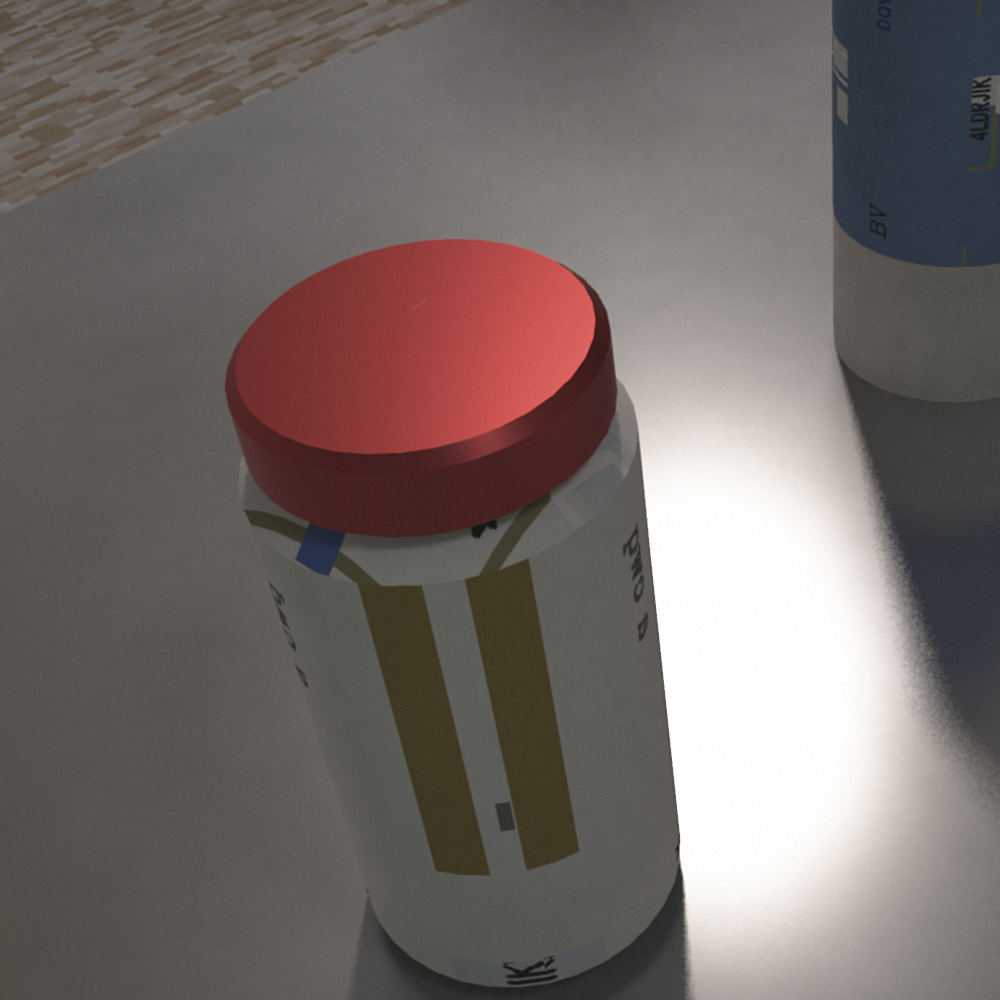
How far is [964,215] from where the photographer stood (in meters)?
0.364

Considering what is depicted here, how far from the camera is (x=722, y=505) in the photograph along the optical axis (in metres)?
0.382

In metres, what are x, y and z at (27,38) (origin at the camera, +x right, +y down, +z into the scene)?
(-0.692, -0.676, 2.342)

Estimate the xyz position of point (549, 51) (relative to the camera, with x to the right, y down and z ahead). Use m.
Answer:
(0.018, -0.163, 0.580)

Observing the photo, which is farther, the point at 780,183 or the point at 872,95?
the point at 780,183

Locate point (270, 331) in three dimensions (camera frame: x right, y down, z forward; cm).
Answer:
(-3.4, -2.5, 23.6)

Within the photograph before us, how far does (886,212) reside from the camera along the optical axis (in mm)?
373

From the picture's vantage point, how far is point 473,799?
0.250 metres

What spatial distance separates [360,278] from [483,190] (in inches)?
10.83

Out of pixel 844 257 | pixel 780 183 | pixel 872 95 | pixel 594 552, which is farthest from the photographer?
pixel 780 183

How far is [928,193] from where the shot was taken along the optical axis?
36.3 centimetres

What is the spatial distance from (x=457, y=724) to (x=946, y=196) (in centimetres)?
19.3

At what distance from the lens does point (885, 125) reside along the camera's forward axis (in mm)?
359

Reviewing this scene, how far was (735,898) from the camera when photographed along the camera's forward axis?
299 millimetres

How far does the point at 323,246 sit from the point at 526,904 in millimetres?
279

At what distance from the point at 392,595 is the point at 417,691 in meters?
0.020

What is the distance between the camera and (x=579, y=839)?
0.262 meters

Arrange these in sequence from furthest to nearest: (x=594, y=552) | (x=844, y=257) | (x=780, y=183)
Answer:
(x=780, y=183)
(x=844, y=257)
(x=594, y=552)

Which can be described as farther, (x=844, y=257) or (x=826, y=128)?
(x=826, y=128)

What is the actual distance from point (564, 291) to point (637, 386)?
0.625 ft

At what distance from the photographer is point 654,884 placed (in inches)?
11.28

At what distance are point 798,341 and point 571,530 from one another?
220 millimetres

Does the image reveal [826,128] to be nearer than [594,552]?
No
